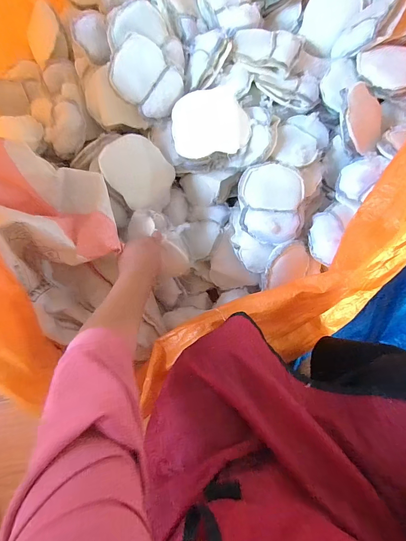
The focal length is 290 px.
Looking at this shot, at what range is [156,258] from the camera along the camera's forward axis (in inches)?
21.59

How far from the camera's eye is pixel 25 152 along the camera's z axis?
589 mm

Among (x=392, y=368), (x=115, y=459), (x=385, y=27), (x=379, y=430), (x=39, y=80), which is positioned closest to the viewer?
(x=115, y=459)

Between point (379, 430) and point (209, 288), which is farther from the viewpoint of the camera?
point (209, 288)

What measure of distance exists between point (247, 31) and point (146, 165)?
0.417 metres

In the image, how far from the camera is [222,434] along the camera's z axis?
0.385 meters

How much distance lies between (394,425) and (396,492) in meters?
0.073

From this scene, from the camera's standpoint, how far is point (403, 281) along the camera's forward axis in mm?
799

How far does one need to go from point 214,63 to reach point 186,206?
1.061 feet

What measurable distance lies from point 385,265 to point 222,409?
0.502 metres

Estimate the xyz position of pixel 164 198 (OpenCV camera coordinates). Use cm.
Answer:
(-9.4, -17.3, 70.8)

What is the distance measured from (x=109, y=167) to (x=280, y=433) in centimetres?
59.7

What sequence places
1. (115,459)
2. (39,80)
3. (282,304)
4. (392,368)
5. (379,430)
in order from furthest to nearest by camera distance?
(39,80) > (282,304) > (392,368) > (379,430) > (115,459)

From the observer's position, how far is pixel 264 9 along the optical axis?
0.793 metres

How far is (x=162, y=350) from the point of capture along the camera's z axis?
60.1cm

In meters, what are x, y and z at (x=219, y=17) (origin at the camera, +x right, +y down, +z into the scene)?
(0.040, -0.622, 0.719)

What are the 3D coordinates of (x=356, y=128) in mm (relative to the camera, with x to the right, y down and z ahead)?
(319, -296, 609)

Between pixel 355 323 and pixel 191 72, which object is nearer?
pixel 191 72

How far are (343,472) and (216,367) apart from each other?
194 mm

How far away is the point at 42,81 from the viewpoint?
77.8 centimetres

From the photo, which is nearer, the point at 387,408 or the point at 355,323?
the point at 387,408

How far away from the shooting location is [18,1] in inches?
28.84

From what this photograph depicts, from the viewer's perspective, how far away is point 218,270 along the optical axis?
727 mm
